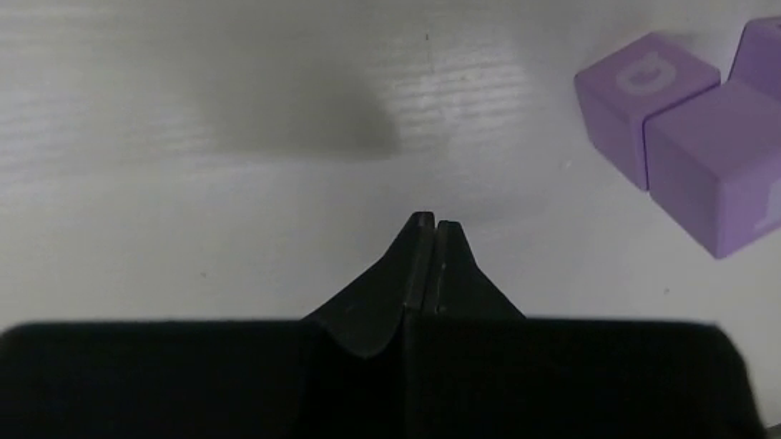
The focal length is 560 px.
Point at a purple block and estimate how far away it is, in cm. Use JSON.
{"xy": [733, 156], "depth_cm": 13.1}
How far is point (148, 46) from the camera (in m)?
0.123
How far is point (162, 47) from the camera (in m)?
0.125
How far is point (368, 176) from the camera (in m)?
0.164
